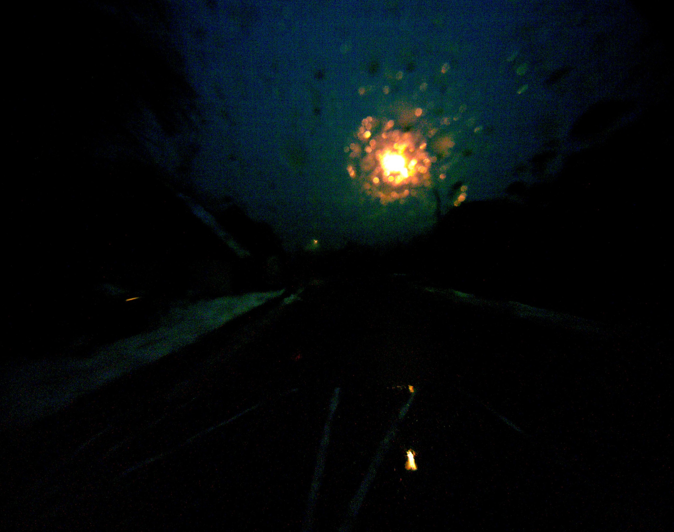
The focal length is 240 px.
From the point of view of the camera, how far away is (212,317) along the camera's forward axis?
7425 millimetres

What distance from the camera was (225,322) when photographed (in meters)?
6.77

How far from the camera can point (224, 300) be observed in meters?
12.9

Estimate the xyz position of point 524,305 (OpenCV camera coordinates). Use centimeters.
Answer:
(650, 130, 825)

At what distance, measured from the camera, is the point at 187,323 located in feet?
21.8

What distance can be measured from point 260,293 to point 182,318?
898 centimetres

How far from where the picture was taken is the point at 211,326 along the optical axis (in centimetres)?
615

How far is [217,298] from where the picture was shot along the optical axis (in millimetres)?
14370

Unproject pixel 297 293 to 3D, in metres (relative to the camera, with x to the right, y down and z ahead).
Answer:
(-2.62, 1.64, 15.34)

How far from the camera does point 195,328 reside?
6.07 m

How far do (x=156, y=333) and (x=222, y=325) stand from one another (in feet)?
4.76

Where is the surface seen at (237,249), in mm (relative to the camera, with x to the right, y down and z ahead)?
(-6791, -1285, 15929)

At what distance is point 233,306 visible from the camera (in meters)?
9.78

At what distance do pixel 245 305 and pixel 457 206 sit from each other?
120ft

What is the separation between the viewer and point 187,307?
10.7 m
